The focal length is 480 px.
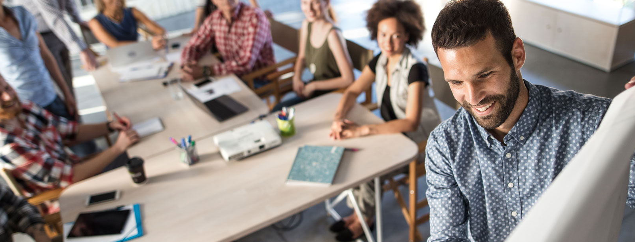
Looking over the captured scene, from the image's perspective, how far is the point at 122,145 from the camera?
8.40ft

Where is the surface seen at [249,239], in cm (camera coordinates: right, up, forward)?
(-42, -73, 297)

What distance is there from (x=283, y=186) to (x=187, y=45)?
194cm

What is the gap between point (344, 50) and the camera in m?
3.13

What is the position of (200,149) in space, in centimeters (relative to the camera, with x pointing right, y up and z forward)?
(-61, -15, 250)

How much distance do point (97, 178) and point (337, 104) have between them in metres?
1.33

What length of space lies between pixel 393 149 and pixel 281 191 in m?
0.59

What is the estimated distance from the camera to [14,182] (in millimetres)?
2333

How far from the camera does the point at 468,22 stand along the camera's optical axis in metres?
1.09

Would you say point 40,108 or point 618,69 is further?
point 618,69

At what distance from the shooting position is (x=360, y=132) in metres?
2.44

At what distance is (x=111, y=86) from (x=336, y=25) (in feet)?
5.22

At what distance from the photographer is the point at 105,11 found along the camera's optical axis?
3.92m

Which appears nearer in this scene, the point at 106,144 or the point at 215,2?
the point at 215,2

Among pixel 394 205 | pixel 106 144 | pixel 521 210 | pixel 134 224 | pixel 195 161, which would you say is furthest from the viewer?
pixel 106 144

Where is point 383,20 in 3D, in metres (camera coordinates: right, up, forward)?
(0.34, 0.52, 2.49)

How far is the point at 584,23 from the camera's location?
14.2 ft

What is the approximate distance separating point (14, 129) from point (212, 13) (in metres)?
1.68

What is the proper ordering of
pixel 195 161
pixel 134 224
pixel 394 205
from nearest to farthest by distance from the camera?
pixel 134 224 → pixel 195 161 → pixel 394 205

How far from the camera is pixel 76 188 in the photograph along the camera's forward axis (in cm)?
230

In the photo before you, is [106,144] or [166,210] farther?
[106,144]

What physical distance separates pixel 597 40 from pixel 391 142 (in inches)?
117

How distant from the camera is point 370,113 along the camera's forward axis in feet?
8.87
